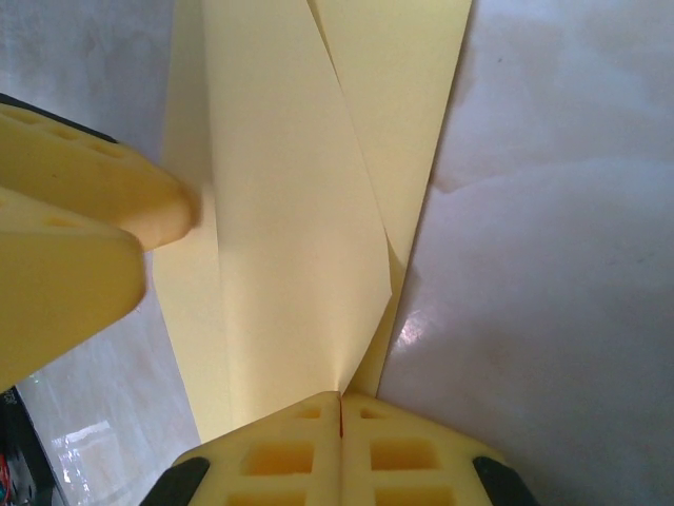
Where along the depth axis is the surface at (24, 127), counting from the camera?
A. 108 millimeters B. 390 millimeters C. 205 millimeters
A. 108 millimeters
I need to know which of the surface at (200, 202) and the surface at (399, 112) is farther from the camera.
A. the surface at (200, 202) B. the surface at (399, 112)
A. the surface at (200, 202)
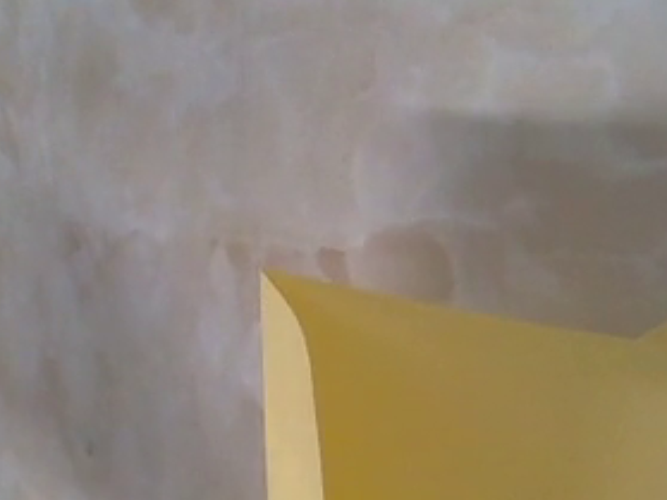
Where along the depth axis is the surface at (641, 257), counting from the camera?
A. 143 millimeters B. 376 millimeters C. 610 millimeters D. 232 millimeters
A. 143 millimeters
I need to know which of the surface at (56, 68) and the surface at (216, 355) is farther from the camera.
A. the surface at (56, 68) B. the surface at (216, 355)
A. the surface at (56, 68)
